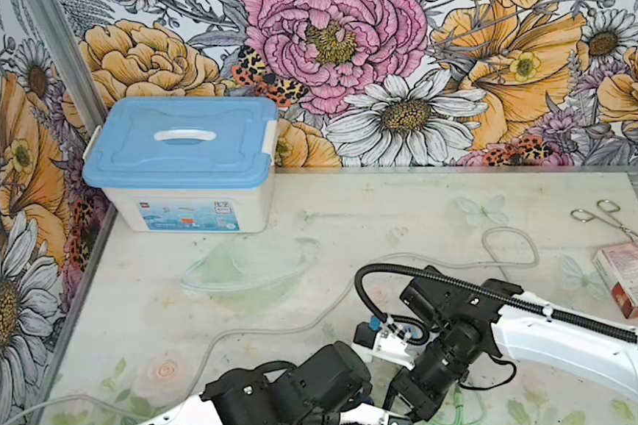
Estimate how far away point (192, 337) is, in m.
0.98
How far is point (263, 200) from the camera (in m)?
1.05
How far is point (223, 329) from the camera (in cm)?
100.0
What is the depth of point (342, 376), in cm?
58.1
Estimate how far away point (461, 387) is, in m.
0.73
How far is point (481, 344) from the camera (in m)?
0.64
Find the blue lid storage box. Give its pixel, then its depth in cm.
(161, 183), 99.0 cm
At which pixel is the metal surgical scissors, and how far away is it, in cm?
(608, 209), 117.1 cm
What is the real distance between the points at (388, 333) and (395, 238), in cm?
38.5
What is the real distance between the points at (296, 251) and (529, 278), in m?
0.45
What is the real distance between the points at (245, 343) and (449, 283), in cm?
50.3
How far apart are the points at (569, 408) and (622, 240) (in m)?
0.37
